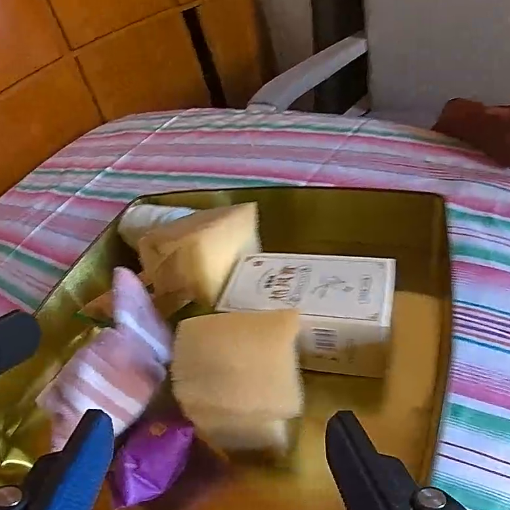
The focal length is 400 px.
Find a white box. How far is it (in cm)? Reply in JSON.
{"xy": [342, 298], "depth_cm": 20.0}
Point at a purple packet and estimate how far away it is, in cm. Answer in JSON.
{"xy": [148, 464], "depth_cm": 18.7}
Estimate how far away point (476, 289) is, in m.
0.240
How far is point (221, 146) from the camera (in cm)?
48.7
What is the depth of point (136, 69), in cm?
93.5
